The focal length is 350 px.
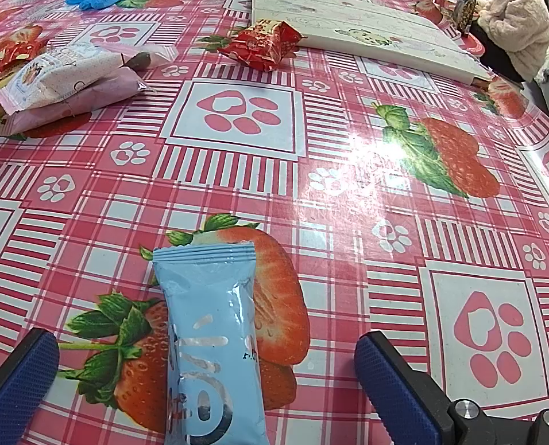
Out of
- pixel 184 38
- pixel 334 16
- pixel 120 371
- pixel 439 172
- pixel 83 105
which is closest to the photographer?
pixel 120 371

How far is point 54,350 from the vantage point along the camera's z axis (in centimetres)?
8.9

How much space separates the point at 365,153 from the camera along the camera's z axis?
18.3 cm

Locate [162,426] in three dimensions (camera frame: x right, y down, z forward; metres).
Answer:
(-0.031, 0.061, 0.089)

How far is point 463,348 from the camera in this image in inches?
4.71

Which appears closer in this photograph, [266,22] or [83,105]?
[83,105]

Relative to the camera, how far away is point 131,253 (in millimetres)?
124

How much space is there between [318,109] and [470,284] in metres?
0.126

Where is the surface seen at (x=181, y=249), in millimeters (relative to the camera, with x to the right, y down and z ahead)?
(-32, 9, 118)

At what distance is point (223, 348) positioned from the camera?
0.307 ft

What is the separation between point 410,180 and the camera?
0.175 meters

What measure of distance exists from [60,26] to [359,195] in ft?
1.072

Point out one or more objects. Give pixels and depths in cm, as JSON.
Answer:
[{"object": "light blue snack packet", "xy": [210, 384], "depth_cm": 8.6}]

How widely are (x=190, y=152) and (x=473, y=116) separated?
22.1 cm

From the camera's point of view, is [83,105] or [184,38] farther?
[184,38]

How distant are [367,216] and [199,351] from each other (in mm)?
96

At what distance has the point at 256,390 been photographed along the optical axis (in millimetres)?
89

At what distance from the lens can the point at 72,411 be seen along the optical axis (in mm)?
84
